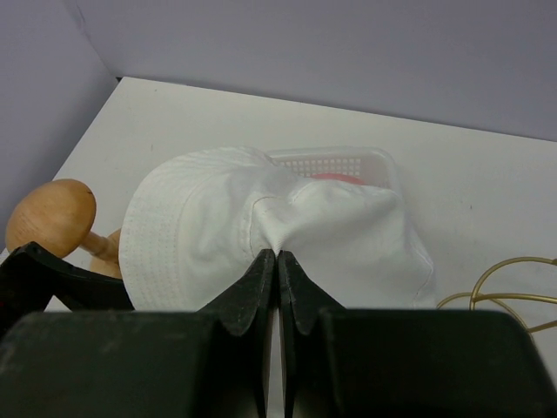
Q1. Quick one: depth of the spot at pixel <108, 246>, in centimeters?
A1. 53.3 cm

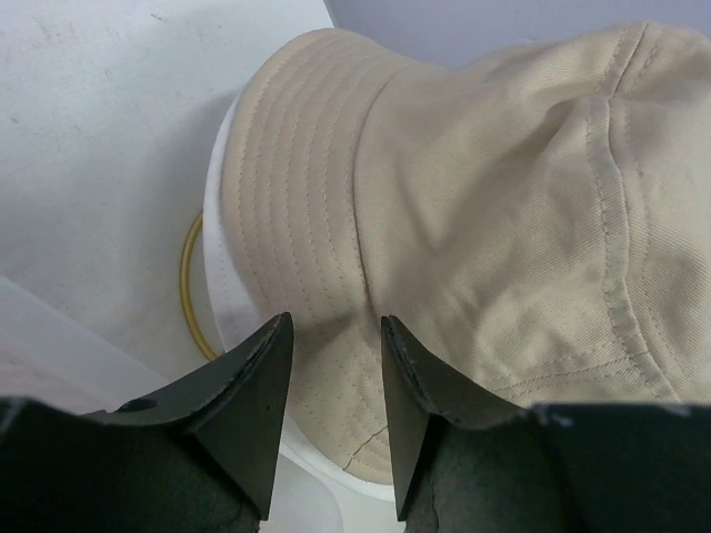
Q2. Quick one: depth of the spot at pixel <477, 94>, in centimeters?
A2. 14.3 cm

